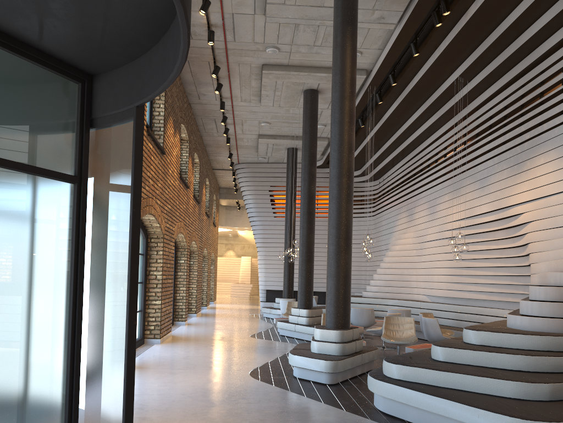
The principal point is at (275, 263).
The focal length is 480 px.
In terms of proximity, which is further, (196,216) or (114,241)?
(196,216)

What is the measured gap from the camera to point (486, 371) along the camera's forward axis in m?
4.96

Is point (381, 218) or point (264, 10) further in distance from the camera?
point (381, 218)

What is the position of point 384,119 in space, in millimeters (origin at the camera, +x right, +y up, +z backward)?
(2952, 3945, -13229)

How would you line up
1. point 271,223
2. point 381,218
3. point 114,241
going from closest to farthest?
point 114,241 < point 381,218 < point 271,223

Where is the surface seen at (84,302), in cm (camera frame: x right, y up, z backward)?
(-125, -25, -317)

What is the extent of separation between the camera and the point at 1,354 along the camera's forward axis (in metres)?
2.66

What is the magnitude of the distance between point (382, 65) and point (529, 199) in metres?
4.16

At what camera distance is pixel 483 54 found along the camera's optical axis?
8.81 metres

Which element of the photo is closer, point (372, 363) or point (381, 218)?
point (372, 363)

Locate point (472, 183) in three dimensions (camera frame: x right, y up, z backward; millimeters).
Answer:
(4260, 1754, -10528)

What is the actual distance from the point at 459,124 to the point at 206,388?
9007 millimetres

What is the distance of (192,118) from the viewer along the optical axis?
14.1m

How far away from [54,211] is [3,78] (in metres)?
0.77

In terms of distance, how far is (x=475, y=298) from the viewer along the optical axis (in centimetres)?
1101

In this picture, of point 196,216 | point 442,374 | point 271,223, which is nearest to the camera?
point 442,374

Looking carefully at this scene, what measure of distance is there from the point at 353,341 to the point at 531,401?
3.03 meters

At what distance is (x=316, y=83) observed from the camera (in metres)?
11.4

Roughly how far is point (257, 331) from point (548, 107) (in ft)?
26.7

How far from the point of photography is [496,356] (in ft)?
16.8

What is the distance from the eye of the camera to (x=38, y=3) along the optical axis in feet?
7.57

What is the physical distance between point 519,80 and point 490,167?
1664mm

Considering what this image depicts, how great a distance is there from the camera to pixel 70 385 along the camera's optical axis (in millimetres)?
3054
